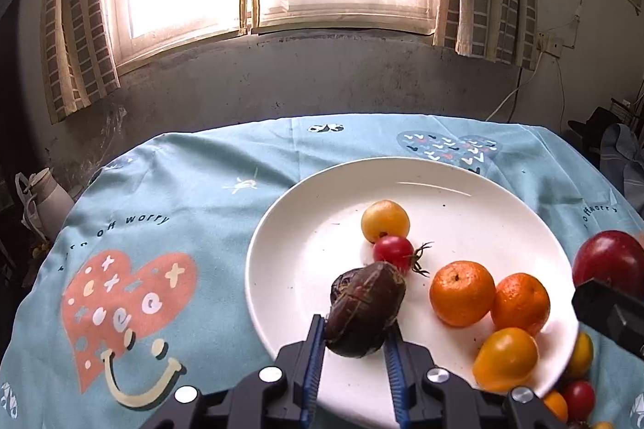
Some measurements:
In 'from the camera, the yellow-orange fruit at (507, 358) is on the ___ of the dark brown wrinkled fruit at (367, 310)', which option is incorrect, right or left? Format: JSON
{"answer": "left"}

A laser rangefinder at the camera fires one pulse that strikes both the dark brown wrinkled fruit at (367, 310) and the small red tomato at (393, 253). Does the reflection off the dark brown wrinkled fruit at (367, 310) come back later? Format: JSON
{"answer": "no"}

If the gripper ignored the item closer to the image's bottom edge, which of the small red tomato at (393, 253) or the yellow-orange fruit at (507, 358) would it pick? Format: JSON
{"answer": "the small red tomato"}

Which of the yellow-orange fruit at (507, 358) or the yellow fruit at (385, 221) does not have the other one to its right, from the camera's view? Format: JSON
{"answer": "the yellow-orange fruit"}

